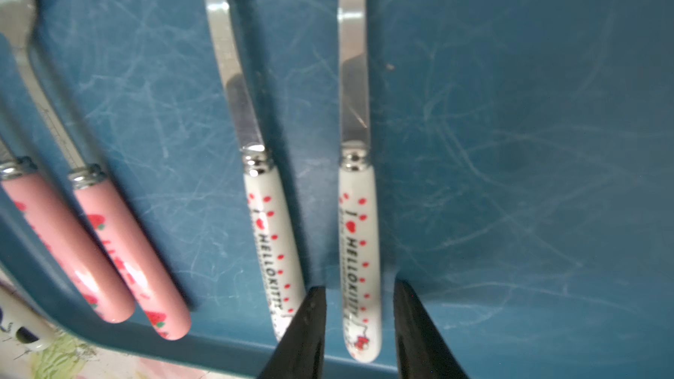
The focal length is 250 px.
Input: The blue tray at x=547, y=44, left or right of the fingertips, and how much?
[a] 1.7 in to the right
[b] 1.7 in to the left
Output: [a] 1.7 in to the right
